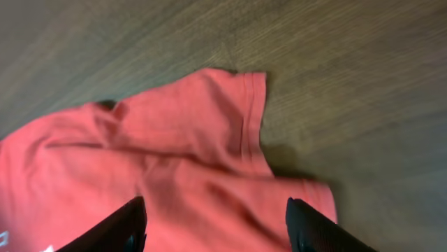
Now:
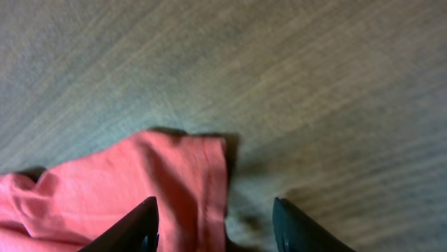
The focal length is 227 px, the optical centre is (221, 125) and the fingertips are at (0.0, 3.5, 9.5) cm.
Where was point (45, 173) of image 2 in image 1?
[118, 103]
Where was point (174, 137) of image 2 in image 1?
[230, 72]
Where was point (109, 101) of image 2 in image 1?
[177, 50]
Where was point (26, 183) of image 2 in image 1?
[104, 109]
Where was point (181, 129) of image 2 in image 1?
[233, 69]
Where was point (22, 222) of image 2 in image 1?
[97, 138]
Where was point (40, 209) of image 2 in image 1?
[113, 129]
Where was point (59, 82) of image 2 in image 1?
[133, 35]
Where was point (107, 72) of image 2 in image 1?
[177, 28]
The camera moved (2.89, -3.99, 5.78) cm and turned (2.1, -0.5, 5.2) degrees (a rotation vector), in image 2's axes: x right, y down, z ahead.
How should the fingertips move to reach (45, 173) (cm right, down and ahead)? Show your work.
In image 1: (118, 103)
Lens distortion: small
With the camera's turn undone = (118, 103) rotated by (-2.1, 0.5, -5.2) degrees = (119, 121)
Shift in x = 119 - 45 = 74 px
Pixels from centre = 119 - 221 = -102 px
Depth = (focal length * move right - pixels from centre * move ahead) / shift = (227 * 2.89 - (-102) * 5.78) / 74 = (656.03 - (-589.56)) / 74 = 1245.59 / 74 = 16.8 cm
Right of the camera ≈ -13.1 cm
Down from the camera ≈ 3.7 cm
Offset = (right, down, depth) - fingertips = (-13.1, 3.7, 16.8) - (0.0, 3.5, 9.5) = (-13.1, 0.2, 7.3) cm
Between the fingers? no
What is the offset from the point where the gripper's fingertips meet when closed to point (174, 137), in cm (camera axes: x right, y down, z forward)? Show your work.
In image 1: (230, 72)
Lens distortion: small
With the camera's turn undone = (230, 72) rotated by (-2.1, 0.5, -5.2) degrees = (227, 80)
Shift in y = 80 - 137 = -57 px
Pixels from centre = 80 - 125 = -45 px
Depth = (focal length * move down - pixels from centre * move ahead) / shift = (227 * (-3.99) - (-45) * 5.78) / (-57) = (-905.73 - (-260.1)) / (-57) = -645.63 / (-57) = 11.3 cm
Right of the camera = (x - centre x) * depth / focal length = (174 - 221) * 11.3 / 227 = -2.3 cm
Down from the camera = (y - centre y) * depth / focal length = (137 - 125) * 11.3 / 227 = 0.6 cm
Offset = (right, down, depth) - fingertips = (-2.3, 0.6, 11.3) - (0.0, 3.5, 9.5) = (-2.3, -2.9, 1.8) cm
Between the fingers? no
